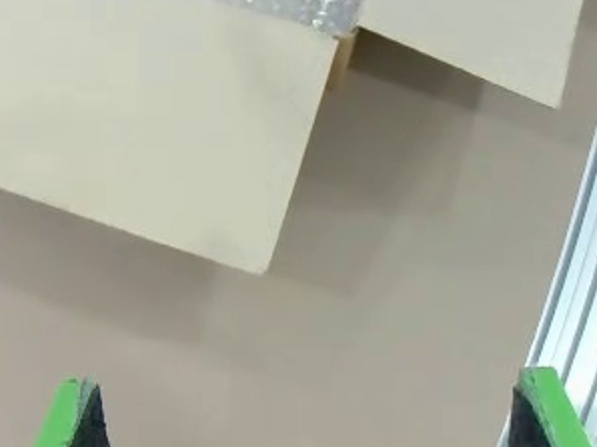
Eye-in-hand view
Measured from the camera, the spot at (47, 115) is 37.2 cm away.
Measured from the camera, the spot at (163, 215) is 37.6 cm away.
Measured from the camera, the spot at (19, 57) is 36.9 cm away.
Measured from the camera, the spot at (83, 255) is 44.8 cm away.
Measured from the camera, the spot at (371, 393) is 44.0 cm away.
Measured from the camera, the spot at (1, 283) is 44.7 cm away.
